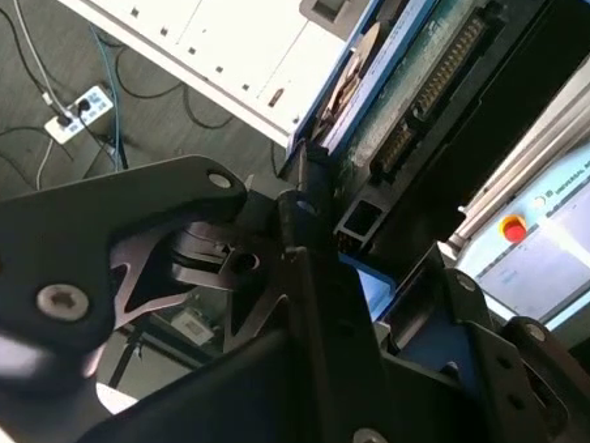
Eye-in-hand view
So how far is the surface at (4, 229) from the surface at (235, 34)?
The distance is about 0.626m.
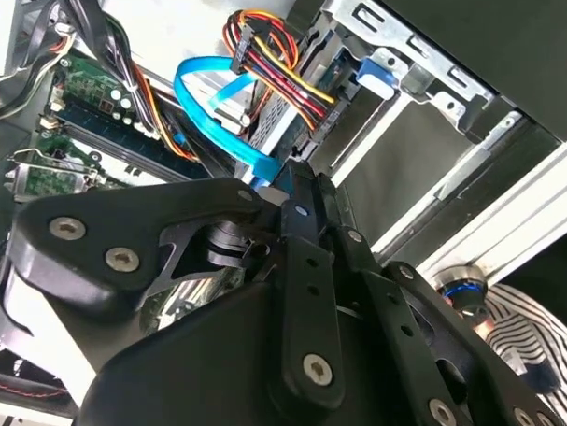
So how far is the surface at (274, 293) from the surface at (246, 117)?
The distance is about 0.193m.
